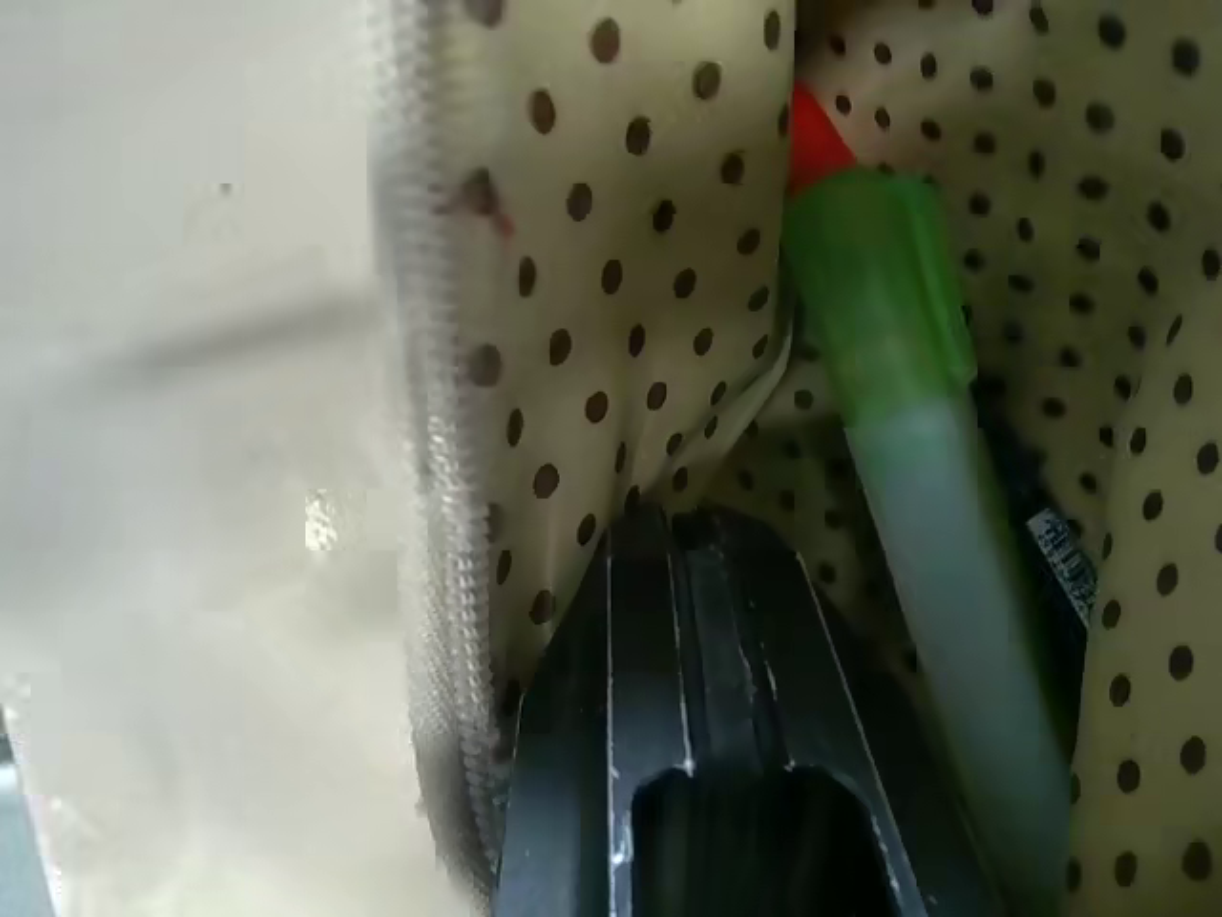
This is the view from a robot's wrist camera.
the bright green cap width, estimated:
0.7 inches
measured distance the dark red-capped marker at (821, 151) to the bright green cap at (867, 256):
0.7 inches
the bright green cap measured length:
1.1 inches
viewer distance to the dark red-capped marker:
3.7 inches
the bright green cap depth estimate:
3.4 inches
